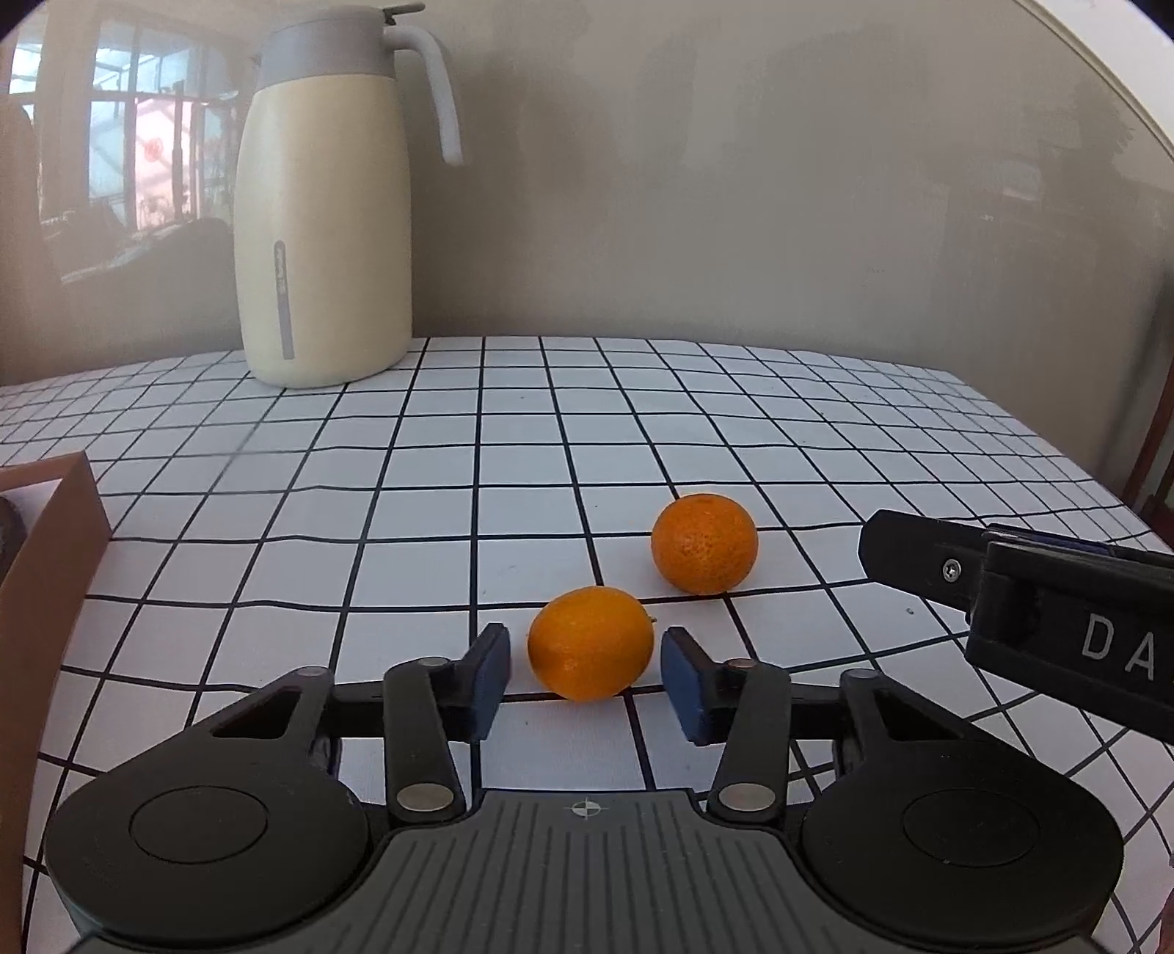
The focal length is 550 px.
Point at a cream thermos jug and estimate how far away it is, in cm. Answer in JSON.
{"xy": [323, 197], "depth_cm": 27.3}
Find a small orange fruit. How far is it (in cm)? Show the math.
Pixel: (588, 643)
Edge pixels: (529, 656), (652, 631)
Size in pixels = sqrt((652 - 529)^2 + (656 - 631)^2) = 126 px
Actual size ≈ 3.4 cm
Distance from the camera = focal length * actual size / size in pixels = 550 * 3.4 / 126 = 14.8 cm
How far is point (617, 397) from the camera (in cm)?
35.4
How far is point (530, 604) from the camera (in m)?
0.19
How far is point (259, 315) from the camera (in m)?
0.30
